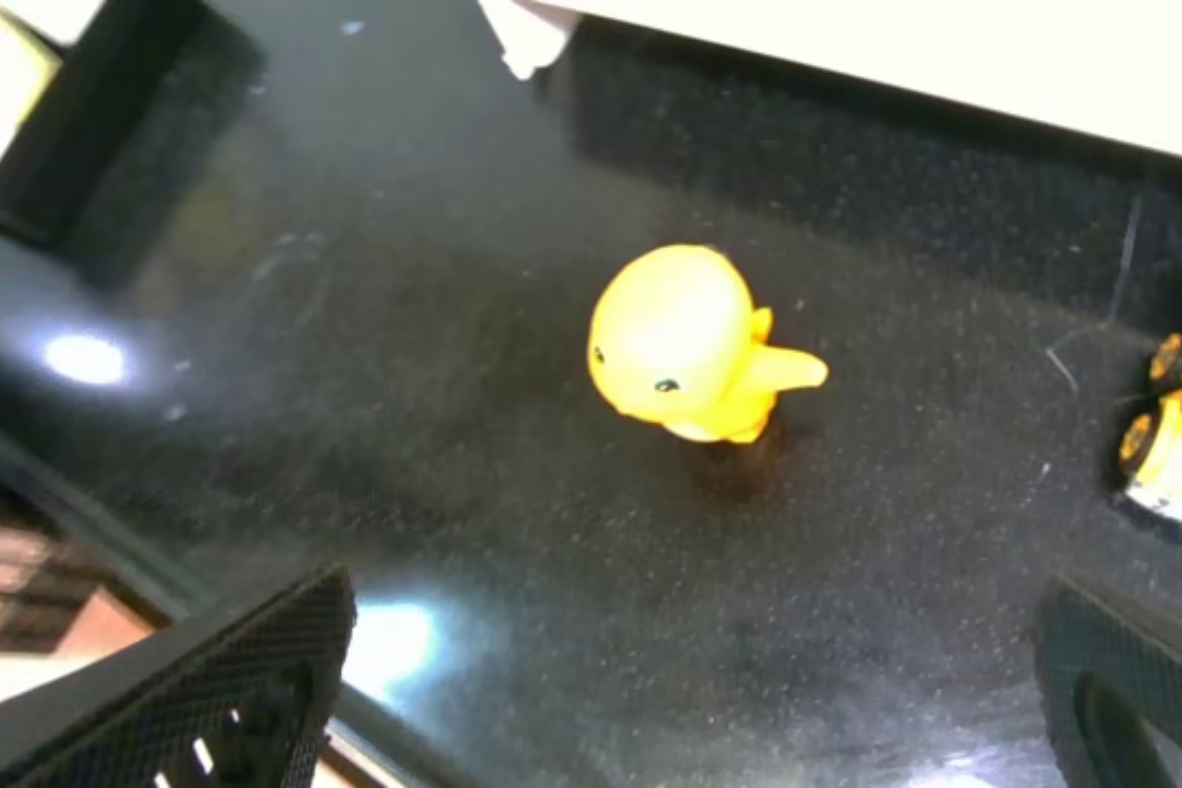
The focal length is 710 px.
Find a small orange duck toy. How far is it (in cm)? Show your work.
Pixel: (697, 346)
Edges: (627, 414), (752, 298)
Apparent size = √((752 - 627)² + (414 - 298)²) = 171 px
Real size ≈ 6.5 cm
Distance from the camera = focal length · real size / apparent size = 710 · 6.5 / 171 = 27.0 cm
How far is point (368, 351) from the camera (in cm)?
43.6
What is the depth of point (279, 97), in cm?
52.7
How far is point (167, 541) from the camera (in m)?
0.416
